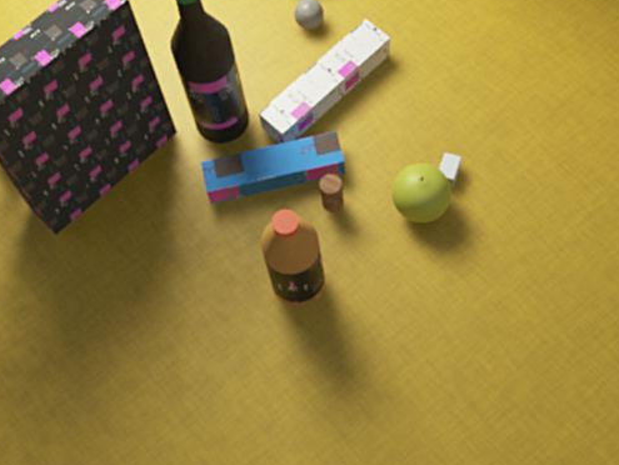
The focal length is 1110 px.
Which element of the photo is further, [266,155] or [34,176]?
[266,155]

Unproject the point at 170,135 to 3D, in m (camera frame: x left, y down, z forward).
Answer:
(0.191, -0.133, 1.529)

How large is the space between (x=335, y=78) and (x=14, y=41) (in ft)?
1.472

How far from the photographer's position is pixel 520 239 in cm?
143.1

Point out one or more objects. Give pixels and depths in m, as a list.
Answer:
- bottle [293, 259]: 1.294 m
- box [69, 101]: 1.310 m
- block [450, 166]: 1.457 m
- ball [309, 14]: 1.556 m

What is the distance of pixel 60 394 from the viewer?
139.0 cm

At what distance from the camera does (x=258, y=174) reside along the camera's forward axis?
1.460 meters

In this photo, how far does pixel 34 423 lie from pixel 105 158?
350mm

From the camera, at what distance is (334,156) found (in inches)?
57.58

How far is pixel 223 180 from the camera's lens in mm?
1460

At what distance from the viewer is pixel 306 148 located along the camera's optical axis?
147.1cm

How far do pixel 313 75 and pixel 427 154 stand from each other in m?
0.187

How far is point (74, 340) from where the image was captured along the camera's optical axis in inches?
55.86

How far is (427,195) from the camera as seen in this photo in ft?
4.576

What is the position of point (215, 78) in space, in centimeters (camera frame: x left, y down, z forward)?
(11.6, -19.2, 138.3)

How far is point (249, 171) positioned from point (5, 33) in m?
0.457
